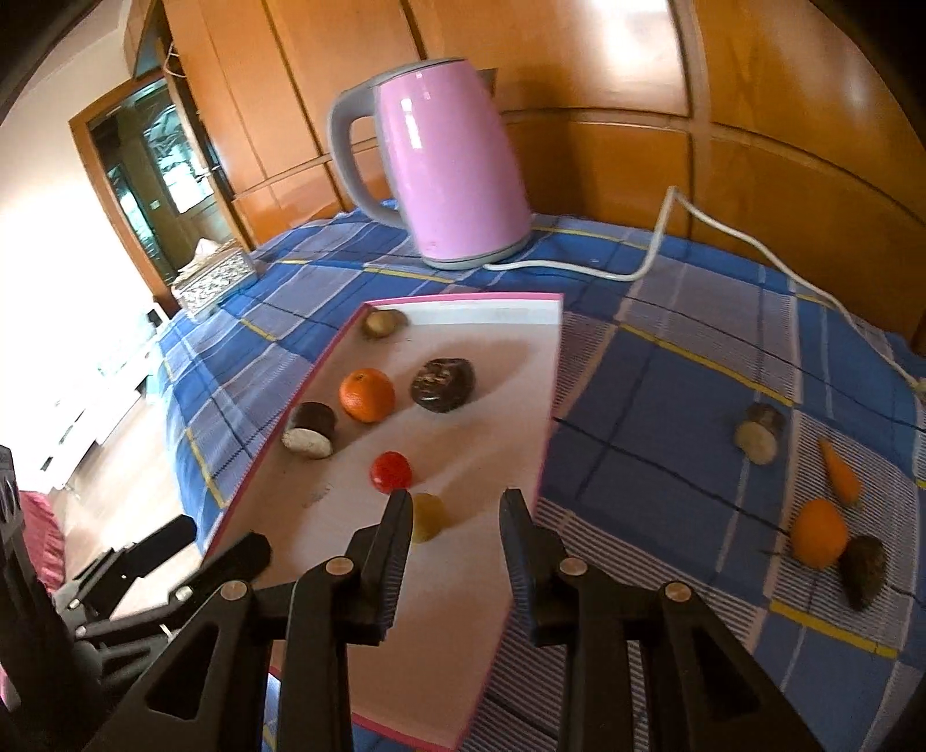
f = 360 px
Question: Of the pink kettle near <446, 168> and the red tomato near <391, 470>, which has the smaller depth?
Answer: the red tomato

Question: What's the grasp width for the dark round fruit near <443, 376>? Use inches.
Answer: 1.7 in

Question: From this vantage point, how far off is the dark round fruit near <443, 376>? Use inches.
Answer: 9.1 in

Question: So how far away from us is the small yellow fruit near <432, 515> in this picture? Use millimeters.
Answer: 184 mm

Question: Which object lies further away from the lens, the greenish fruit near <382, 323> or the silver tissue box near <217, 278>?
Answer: the silver tissue box

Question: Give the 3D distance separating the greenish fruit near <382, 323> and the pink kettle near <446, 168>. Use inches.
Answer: 6.7 in

